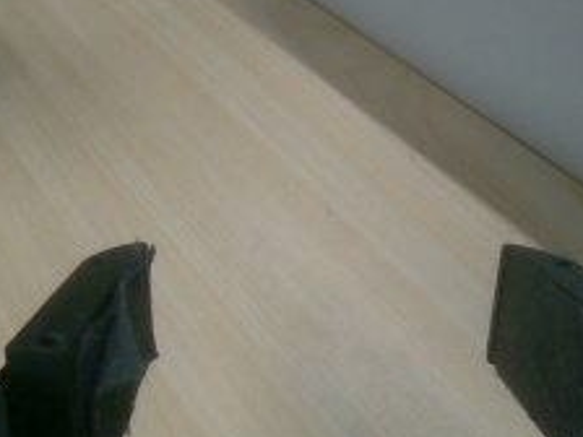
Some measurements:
[request] What's the depth of the spot at x=459, y=331 in this frame, in centimeters?
[reply] 17.5 cm
[request] Please estimate how far the spot at x=178, y=386 lies from the spot at x=511, y=16. Measure in centimeters.
[reply] 15.2 cm
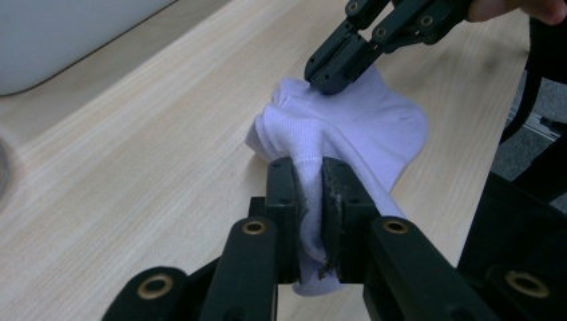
[request] What's the depth of the spot at x=429, y=19 in this frame, in centimeters?
[reply] 14.2 cm
[request] Please estimate how far the spot at x=285, y=44 lies from the spot at x=429, y=19. Measure in centimeters.
[reply] 11.1 cm
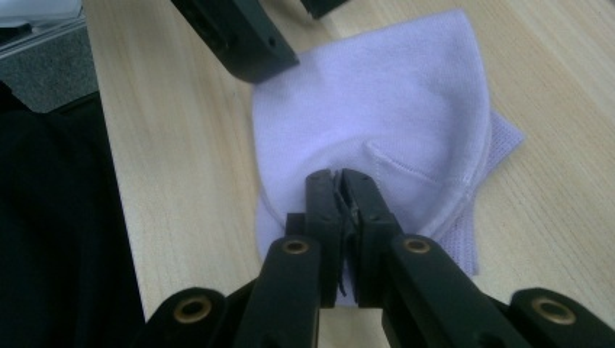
[request] What's the depth of the spot at x=517, y=18 in this frame, in centimeters?
[reply] 14.3 cm
[request] Please estimate how far the spot at x=219, y=171 lies from the spot at x=22, y=151. Measure in centimeters.
[reply] 18.6 cm
